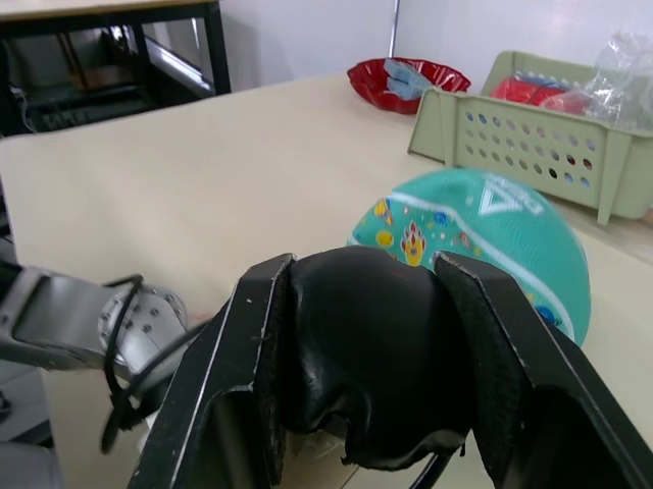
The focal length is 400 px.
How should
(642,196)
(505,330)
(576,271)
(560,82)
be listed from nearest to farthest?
(505,330) → (576,271) → (642,196) → (560,82)

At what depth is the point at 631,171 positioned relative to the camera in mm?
424

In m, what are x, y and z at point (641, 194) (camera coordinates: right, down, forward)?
(0.351, -0.051, 0.431)

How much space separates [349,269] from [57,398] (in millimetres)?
334

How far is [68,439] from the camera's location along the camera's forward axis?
11.23 inches

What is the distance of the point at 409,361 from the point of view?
6.8 centimetres

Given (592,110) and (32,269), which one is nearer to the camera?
(32,269)

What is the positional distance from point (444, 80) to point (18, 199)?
741mm

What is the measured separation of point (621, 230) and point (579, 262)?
29.4 cm

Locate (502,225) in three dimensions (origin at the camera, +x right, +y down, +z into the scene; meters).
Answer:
(0.109, -0.009, 0.241)

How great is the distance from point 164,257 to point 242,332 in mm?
400

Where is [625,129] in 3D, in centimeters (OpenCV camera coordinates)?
(31.6, -11.5, 40.7)

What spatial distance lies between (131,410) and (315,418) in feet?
0.72

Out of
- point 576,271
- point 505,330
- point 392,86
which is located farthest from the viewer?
point 392,86

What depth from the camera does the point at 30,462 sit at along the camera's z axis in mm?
413

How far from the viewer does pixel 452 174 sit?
27.7 centimetres

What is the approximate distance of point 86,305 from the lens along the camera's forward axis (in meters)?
0.27

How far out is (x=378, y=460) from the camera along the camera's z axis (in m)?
0.06

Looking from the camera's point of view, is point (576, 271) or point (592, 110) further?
point (592, 110)

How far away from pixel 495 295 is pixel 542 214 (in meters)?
0.21

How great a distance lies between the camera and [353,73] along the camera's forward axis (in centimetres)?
77.6

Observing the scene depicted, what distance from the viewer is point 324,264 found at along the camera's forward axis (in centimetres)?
8.3
